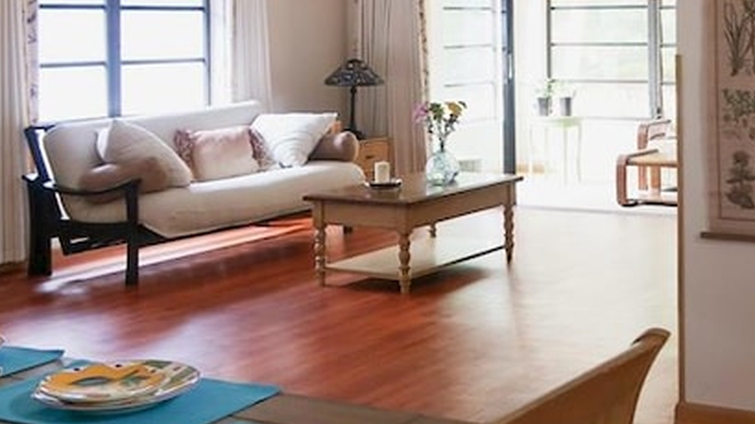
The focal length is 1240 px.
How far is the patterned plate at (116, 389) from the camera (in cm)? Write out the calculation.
Edges: (34, 391), (198, 381)
Physical span: about 28.0 cm
Apparent span = sqrt((198 - 34)^2 + (391 - 381)^2) = 164 px
Depth = focal length * physical span / apparent span = 1240 * 28.0 / 164 = 211.7 cm
